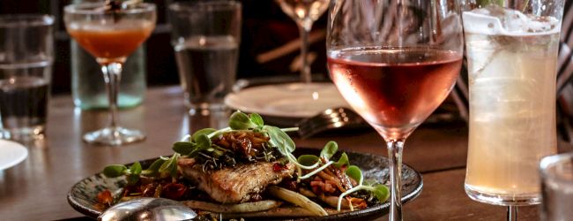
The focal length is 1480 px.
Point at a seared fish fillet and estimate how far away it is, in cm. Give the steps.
Position in the image: (234, 179)
Opposite edges: (184, 176), (292, 174)
Size in the image = sqrt((292 - 184)^2 + (176 - 174)^2) = 108 px
Physical size: about 8.2 cm
Depth = focal length * physical size / size in the image = 1480 * 8.2 / 108 = 112.4 cm
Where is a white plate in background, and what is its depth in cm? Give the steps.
Position in the image: (286, 99)
Opposite edges: (225, 101), (343, 98)
Size in the image = sqrt((343 - 225)^2 + (101 - 98)^2) = 118 px
Physical size: about 13.5 cm
Depth = focal length * physical size / size in the image = 1480 * 13.5 / 118 = 169.3 cm
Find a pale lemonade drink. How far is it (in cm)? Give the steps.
Position in the image: (509, 102)
Opposite edges: (505, 204), (512, 10)
Size in the image = sqrt((512 - 505)^2 + (204 - 10)^2) = 194 px
Physical size: about 14.5 cm
Depth = focal length * physical size / size in the image = 1480 * 14.5 / 194 = 110.6 cm
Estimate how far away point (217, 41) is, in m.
1.744
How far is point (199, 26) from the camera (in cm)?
173.1
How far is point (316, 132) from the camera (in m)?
1.464
